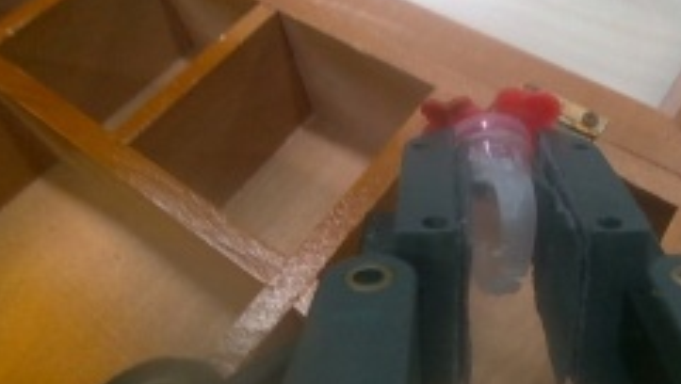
Q1. 18 centimeters: is point (x=575, y=357) farther than that from the camera?
A1. No

Q2. I'm trying to tell which is farther from the camera, point (x=642, y=18) or point (x=83, y=38).
A2. point (x=83, y=38)

Q3. How far does the camera sit from point (x=286, y=100)? Use cm. Round it. Leave out the unit.
A3. 20

Q4. What distance is point (x=507, y=204) from the camera at? Use cm. Round it. Leave out the unit.
A4. 9

Q5. How far into the scene is point (x=35, y=29), counting from the camera? Use cm. Round it. Leave out the unit.
A5. 20

Q6. How far is point (x=642, y=18) located from point (x=83, y=38)? Use cm. Round it. Leave out the unit.
A6. 18

